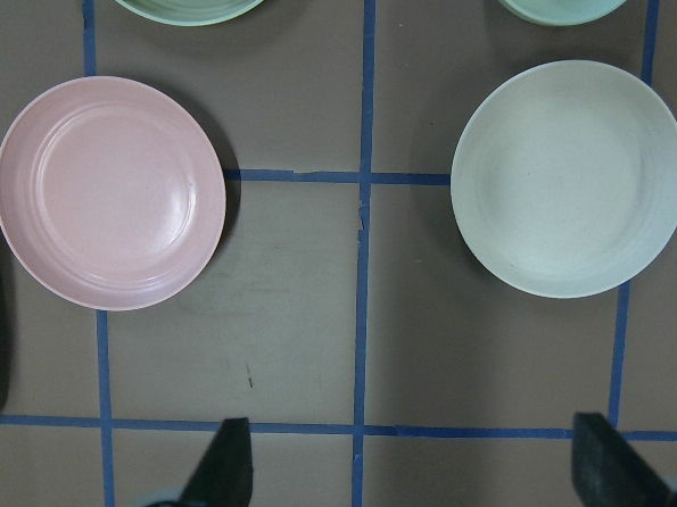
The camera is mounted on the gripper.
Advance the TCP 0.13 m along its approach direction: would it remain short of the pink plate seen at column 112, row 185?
yep

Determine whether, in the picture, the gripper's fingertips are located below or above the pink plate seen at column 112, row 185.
In the picture, the gripper's fingertips are below the pink plate seen at column 112, row 185.

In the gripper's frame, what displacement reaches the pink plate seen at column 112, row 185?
Shift 0.245 m left, 0.069 m up and 0.323 m forward.

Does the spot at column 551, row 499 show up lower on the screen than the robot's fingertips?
Yep.

